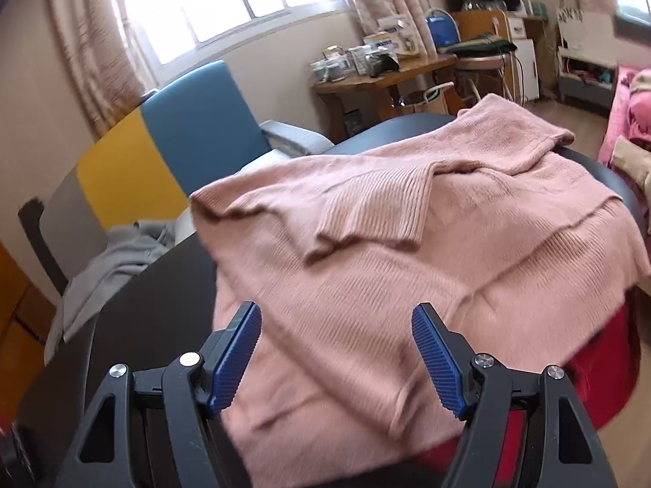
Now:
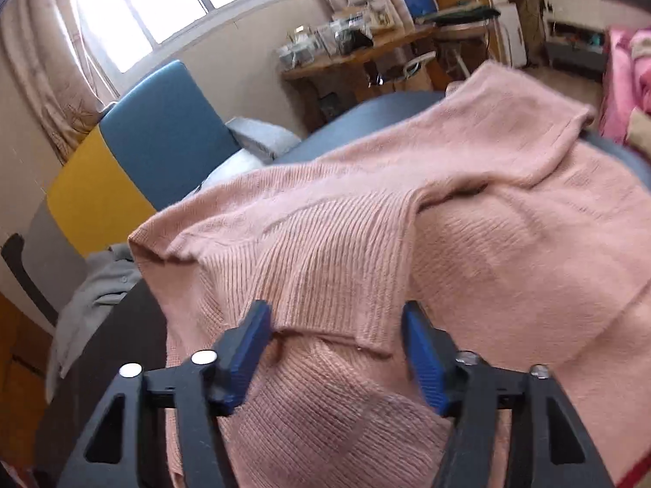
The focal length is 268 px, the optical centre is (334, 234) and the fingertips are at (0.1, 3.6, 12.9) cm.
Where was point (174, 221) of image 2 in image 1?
[236, 187]
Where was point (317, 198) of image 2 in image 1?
[367, 170]
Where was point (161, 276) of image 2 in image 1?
[215, 231]
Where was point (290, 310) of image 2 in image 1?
[354, 224]
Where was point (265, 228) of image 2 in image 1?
[325, 189]
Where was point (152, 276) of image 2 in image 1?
[205, 231]
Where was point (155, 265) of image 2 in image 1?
[208, 223]
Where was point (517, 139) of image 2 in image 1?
[505, 149]
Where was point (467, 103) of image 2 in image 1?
[472, 123]
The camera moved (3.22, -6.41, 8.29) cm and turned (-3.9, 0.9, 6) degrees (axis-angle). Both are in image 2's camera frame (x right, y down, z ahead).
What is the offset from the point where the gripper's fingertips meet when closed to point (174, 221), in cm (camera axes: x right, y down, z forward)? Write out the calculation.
In image 1: (236, 187)
Lens distortion: too large to triangulate
Depth ≈ 26.3 cm
Right of the camera ≈ -18.0 cm
Down from the camera ≈ -1.4 cm
Offset = (right, down, depth) - fingertips = (-18.0, -1.4, 26.3) - (0.1, 3.6, 12.9) = (-18.1, -5.0, 13.4) cm
Would closing now pinch that exact spot? no
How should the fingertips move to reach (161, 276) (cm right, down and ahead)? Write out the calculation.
In image 1: (215, 231)
Lens distortion: too large to triangulate
Depth ≈ 25.3 cm
Right of the camera ≈ -19.5 cm
Down from the camera ≈ 4.7 cm
Offset = (right, down, depth) - fingertips = (-19.5, 4.7, 25.3) - (0.1, 3.6, 12.9) = (-19.6, 1.1, 12.4) cm
Would closing now pinch that exact spot? no
